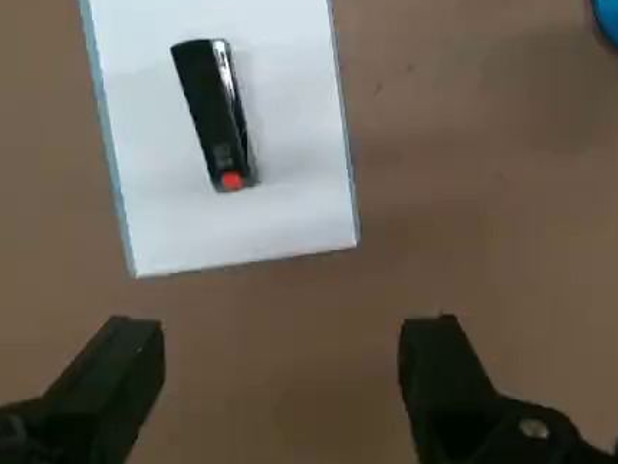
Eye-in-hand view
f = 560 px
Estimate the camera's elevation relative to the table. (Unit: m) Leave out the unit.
0.513
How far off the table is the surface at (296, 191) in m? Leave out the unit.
0.000
